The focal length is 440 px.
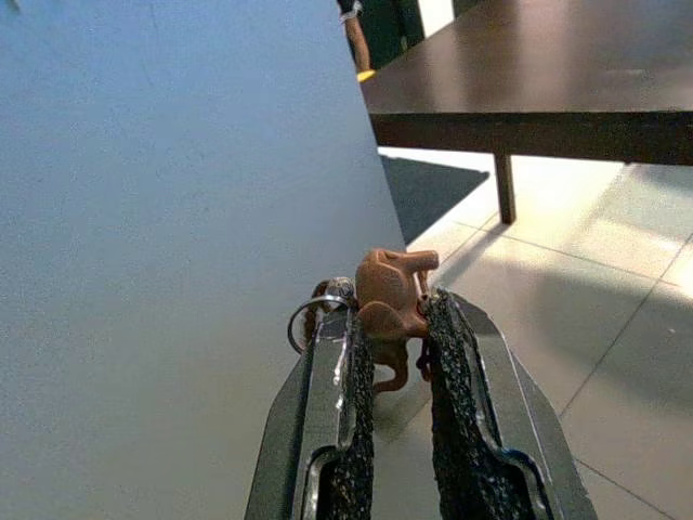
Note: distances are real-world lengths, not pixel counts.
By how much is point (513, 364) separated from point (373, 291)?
0.133 feet

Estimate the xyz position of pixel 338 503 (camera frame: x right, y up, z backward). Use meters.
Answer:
(-0.002, -0.037, -0.066)

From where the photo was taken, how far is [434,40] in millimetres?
940

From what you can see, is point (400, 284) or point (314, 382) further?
point (400, 284)

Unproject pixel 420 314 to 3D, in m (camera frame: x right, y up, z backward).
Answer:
(0.017, -0.013, -0.107)

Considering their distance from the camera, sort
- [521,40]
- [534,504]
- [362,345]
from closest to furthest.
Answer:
1. [534,504]
2. [362,345]
3. [521,40]

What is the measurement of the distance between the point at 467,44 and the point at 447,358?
0.954 meters

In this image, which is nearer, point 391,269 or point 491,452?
point 491,452

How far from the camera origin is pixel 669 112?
0.451m

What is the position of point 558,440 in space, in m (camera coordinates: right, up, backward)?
(0.032, -0.028, -0.067)

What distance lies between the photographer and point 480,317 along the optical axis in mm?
95

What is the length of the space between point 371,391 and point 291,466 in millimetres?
30

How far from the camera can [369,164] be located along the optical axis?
0.736 m

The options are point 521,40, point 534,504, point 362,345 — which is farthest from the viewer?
point 521,40

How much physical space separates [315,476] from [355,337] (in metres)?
0.032

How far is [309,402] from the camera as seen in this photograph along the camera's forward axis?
7.5cm

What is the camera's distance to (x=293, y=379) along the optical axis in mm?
82

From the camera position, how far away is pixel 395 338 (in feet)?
0.346

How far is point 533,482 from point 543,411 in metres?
0.013

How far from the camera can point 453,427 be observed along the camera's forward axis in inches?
2.98

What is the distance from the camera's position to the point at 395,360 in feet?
0.353
